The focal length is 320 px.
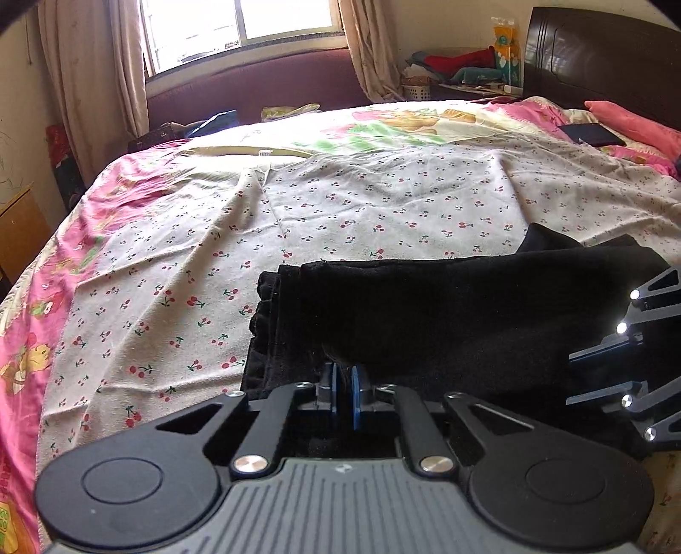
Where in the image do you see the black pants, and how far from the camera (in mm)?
(447, 315), 208 mm

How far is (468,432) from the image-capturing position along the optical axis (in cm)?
7.1

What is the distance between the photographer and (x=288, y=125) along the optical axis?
2.706 feet

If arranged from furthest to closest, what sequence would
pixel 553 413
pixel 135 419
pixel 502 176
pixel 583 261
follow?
pixel 502 176, pixel 583 261, pixel 135 419, pixel 553 413

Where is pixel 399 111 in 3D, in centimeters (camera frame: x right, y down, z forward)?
(17.8, -58.7, 87.8)

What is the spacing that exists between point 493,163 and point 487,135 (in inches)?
8.86

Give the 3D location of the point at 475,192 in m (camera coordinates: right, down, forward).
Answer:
(0.188, -0.148, 0.408)

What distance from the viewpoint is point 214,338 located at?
0.25m

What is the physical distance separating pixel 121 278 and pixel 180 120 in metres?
1.79

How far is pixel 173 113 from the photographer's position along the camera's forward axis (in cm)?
151.6

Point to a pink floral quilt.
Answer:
(26, 362)

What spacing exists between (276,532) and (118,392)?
0.21 meters

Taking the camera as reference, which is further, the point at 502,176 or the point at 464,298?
the point at 502,176

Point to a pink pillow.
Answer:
[634,124]

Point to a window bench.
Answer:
(256,85)

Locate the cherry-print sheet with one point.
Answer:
(341, 205)

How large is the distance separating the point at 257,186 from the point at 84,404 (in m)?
0.39

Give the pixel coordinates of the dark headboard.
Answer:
(596,51)

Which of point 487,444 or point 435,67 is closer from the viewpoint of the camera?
point 487,444

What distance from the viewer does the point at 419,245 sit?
1.103 ft

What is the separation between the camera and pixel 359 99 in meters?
1.76

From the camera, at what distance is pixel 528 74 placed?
1104 mm

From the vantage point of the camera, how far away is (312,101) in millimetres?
1730
